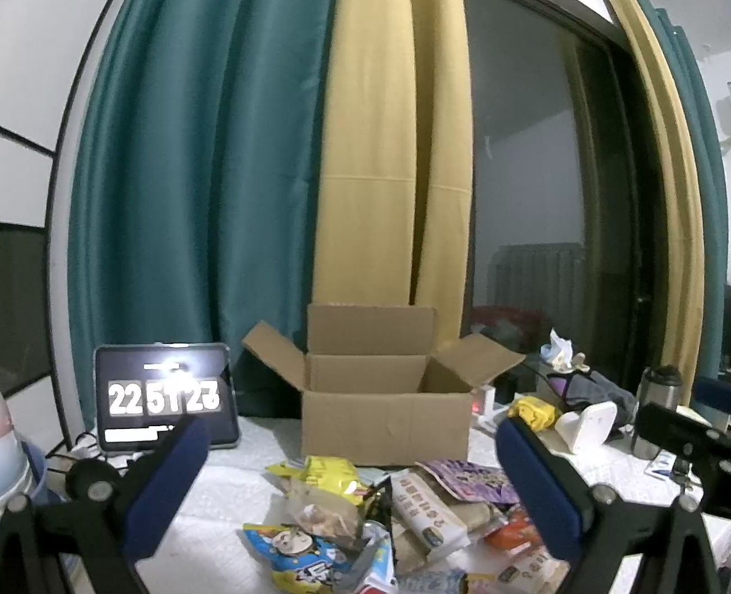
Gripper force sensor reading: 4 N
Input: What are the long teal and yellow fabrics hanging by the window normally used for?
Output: Covering the window
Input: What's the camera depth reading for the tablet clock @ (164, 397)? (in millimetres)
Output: 476
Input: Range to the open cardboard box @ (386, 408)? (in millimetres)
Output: 480
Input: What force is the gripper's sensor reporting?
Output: 4 N
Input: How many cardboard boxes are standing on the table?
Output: One
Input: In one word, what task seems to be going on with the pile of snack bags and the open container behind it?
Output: Packing
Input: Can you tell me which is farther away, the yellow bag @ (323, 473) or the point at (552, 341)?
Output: point at (552, 341)
